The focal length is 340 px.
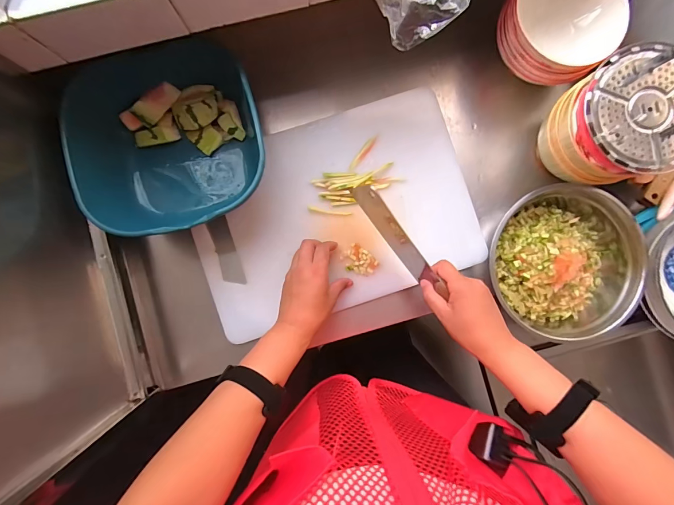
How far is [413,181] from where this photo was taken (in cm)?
53.6

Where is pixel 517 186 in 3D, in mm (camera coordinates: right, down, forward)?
(290, -106, 552)

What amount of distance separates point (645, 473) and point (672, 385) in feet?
1.95

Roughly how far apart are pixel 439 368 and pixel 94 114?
2.769ft

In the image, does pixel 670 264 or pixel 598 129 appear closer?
pixel 598 129

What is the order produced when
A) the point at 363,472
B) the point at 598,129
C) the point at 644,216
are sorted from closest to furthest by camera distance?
1. the point at 363,472
2. the point at 598,129
3. the point at 644,216

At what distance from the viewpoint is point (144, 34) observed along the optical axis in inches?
16.05

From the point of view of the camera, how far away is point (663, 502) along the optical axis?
28.5cm

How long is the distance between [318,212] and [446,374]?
0.55 meters

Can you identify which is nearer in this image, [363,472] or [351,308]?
[363,472]

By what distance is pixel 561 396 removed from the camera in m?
0.35

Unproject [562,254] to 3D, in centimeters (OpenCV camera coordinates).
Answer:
(31.0, 0.3, 47.1)

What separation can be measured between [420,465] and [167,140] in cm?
54.2

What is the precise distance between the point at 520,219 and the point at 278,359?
16.14 inches

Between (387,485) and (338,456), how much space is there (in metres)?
0.05

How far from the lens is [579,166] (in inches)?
18.19

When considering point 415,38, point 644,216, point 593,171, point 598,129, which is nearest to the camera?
point 415,38

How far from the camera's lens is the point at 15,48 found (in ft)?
1.25

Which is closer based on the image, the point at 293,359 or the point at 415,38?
the point at 415,38

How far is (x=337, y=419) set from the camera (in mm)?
392

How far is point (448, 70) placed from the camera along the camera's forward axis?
1.910ft

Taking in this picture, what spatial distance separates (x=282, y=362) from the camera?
0.41 metres

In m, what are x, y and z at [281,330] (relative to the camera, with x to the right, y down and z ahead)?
(-0.070, 0.099, 0.433)
